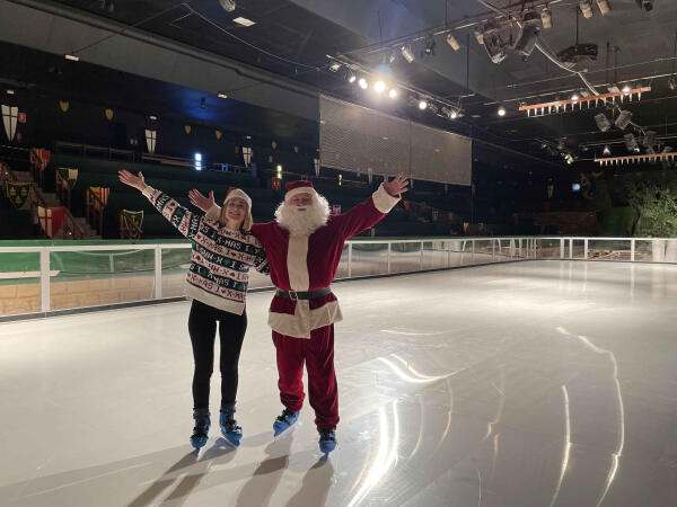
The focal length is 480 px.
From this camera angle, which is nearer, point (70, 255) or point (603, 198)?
point (70, 255)

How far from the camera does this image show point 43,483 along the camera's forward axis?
167 cm

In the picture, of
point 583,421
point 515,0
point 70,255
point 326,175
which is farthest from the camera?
point 326,175

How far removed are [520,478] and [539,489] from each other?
0.27ft

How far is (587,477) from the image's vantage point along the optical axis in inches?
68.2

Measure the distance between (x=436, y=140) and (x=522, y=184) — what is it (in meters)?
17.0

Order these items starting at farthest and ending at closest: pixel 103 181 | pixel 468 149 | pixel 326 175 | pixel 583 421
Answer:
1. pixel 326 175
2. pixel 468 149
3. pixel 103 181
4. pixel 583 421

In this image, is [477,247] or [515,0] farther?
[477,247]

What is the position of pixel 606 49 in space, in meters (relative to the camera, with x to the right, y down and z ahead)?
(4.43, -3.39, 8.01)

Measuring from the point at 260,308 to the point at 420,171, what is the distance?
21.0 ft

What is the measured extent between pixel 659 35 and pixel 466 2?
325 cm

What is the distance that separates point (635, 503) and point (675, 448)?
58cm

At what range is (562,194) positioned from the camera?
2523cm

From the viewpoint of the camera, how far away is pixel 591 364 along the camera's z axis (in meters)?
3.24

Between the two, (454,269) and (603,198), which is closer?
(454,269)

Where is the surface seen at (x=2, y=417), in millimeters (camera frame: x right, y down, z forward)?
(-1578, 772, 2277)

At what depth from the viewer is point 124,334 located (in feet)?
13.4

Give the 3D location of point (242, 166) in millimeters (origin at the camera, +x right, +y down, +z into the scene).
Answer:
(-3255, -2950, 16344)

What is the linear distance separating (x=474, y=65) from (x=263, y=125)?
691 centimetres

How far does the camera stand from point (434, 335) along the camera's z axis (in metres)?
4.13

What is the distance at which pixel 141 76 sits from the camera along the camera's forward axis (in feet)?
29.3

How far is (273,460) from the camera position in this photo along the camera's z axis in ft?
6.12

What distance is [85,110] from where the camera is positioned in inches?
522
